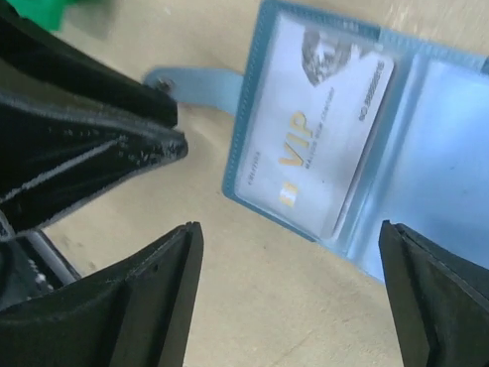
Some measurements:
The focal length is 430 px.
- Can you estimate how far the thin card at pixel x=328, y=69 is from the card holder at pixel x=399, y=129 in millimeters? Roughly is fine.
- Somewhere around 39mm.
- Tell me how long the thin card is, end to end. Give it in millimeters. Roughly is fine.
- Approximately 88mm.
